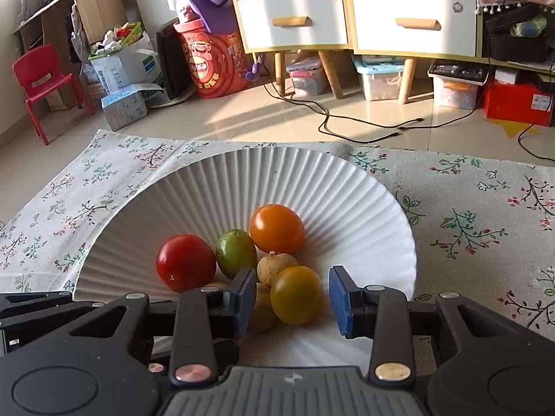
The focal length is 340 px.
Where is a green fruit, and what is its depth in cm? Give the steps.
Pixel: (236, 253)
Edge pixels: (217, 260), (254, 243)
Size in the image = sqrt((254 - 217)^2 + (260 - 243)^2) = 41 px
Physical size: about 2.5 cm
Distance from the camera = focal length * physical size / size in the image = 340 * 2.5 / 41 = 20.7 cm
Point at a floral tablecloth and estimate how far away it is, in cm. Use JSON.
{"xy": [522, 232], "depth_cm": 19.5}
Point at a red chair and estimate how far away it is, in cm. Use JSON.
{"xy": [47, 82], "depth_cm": 147.8}
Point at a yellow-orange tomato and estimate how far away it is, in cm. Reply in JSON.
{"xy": [297, 294], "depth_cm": 16.1}
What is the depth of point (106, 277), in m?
0.193
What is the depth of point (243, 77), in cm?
129.2
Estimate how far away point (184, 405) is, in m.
0.043
